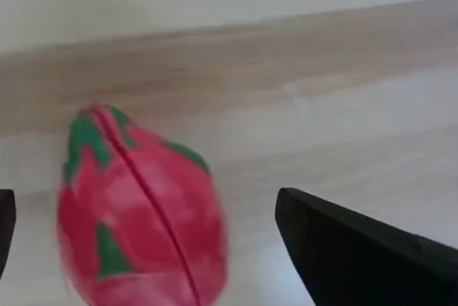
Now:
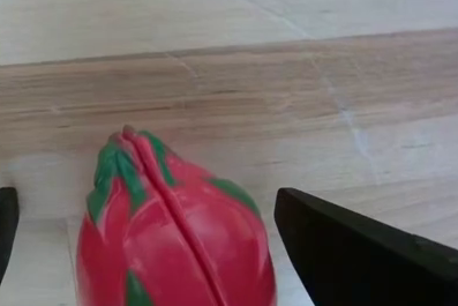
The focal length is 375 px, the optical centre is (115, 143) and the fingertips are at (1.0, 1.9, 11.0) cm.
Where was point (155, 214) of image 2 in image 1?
[119, 173]
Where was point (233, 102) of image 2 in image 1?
[188, 78]
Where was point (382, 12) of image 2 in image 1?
out of view
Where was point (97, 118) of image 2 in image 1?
[69, 98]
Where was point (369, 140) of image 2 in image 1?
[309, 107]
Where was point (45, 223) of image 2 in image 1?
[31, 196]
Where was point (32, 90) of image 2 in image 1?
[10, 77]
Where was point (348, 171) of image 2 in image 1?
[293, 135]
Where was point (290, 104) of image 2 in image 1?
[238, 78]
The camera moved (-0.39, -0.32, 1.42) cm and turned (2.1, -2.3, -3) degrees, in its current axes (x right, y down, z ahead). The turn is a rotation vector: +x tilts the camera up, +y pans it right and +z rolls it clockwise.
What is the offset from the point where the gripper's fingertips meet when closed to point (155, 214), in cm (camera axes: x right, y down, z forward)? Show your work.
Match in image 1: (119, 173)
Lens distortion: small
Without the rotation = (119, 173) rotated by (-2.1, 2.3, 3) degrees = (132, 187)
Disparity in y = 187 − 214 = -27 px
Pixels from centre = 187 − 143 = 44 px
Depth = (focal length × move down − pixels from centre × move ahead) ÷ disparity = (375 × (-0.32) − 44 × 1.42) ÷ (-27) = (-120 − 62.48) ÷ (-27) = -182.48 ÷ (-27) = 6.8 cm
Right of the camera = (x − centre x) × depth ÷ focal length = (155 − 115) × 6.8 ÷ 375 = 0.7 cm
Down from the camera = (y − centre y) × depth ÷ focal length = (214 − 143) × 6.8 ÷ 375 = 1.3 cm
Offset = (right, down, depth) − fingertips = (0.7, 1.3, 6.8) − (1.0, 1.9, 11.0) = (-0.3, -0.6, -4.2) cm
Would closing now pinch that exact spot? no
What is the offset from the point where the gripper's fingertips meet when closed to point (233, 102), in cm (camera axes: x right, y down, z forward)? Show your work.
Match in image 1: (188, 78)
Lens distortion: small
Without the rotation = (188, 78) rotated by (-2.1, 2.3, 3) degrees = (206, 96)
Disparity in x = 206 − 233 = -27 px
Pixels from centre = 206 − 115 = 91 px
Depth = (focal length × move right − pixels from centre × move ahead) ÷ disparity = (375 × (-0.39) − 91 × 1.42) ÷ (-27) = (-146.25 − 129.22) ÷ (-27) = -275.47 ÷ (-27) = 10.2 cm
Right of the camera = (x − centre x) × depth ÷ focal length = (233 − 115) × 10.2 ÷ 375 = 3.2 cm
Down from the camera = (y − centre y) × depth ÷ focal length = (102 − 143) × 10.2 ÷ 375 = -1.1 cm
Offset = (right, down, depth) − fingertips = (3.2, -1.1, 10.2) − (1.0, 1.9, 11.0) = (2.2, -3.0, -0.8) cm
Would closing now pinch that exact spot? no
